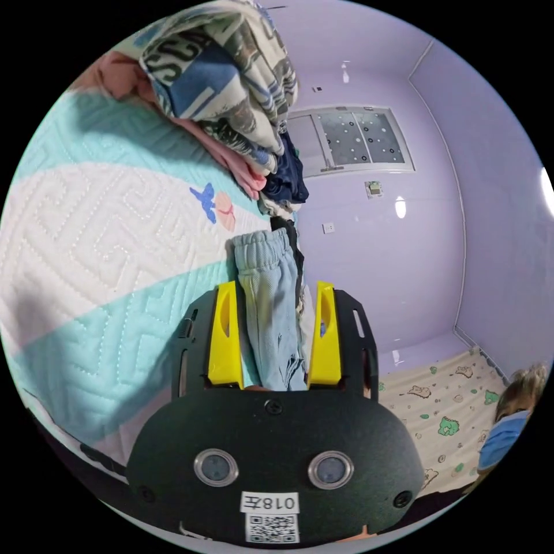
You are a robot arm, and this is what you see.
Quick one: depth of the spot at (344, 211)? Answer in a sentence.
I'd estimate 142 cm.
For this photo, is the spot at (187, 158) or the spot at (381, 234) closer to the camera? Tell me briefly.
Looks like the spot at (187, 158).
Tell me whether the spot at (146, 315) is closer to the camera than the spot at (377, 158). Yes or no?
yes
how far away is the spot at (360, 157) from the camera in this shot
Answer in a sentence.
Its depth is about 124 cm.
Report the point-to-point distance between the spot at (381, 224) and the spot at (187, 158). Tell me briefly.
Approximately 176 cm.
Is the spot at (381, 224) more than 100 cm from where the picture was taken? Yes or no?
yes
